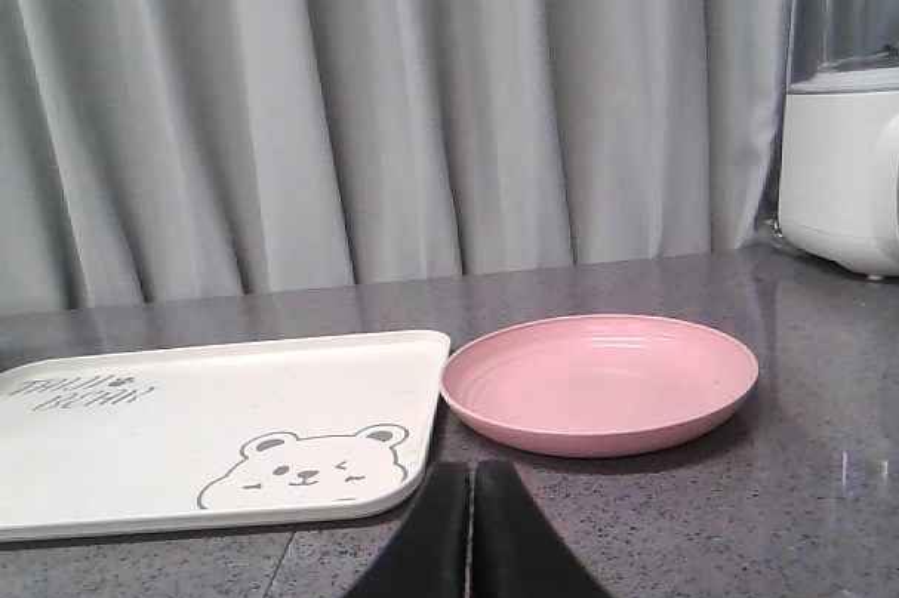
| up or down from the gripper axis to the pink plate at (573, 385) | down |
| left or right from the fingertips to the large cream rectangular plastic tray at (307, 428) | left |
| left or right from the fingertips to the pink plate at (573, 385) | right |
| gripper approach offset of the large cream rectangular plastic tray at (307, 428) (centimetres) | 32 |
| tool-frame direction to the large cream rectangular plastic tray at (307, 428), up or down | down |
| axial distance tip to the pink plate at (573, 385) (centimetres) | 35 |
